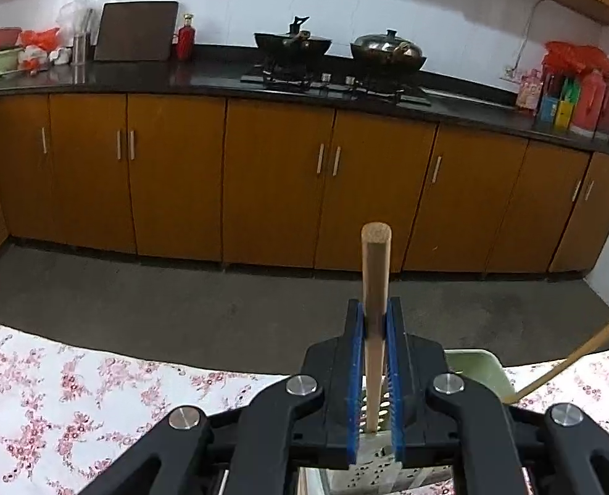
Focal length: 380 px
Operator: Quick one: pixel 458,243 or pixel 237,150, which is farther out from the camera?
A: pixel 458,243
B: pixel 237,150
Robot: A: pixel 458,243
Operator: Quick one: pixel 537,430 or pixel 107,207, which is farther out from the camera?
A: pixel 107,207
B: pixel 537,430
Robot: A: pixel 107,207
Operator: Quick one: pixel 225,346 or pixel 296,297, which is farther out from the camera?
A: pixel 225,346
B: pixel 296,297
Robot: B: pixel 296,297
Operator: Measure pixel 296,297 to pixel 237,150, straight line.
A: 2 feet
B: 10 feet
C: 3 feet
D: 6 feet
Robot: A: 2 feet
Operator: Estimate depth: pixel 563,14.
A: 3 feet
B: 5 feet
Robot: B: 5 feet
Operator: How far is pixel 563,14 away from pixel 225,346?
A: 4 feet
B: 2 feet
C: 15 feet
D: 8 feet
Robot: D: 8 feet
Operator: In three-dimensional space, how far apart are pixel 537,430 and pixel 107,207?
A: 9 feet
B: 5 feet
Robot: B: 5 feet
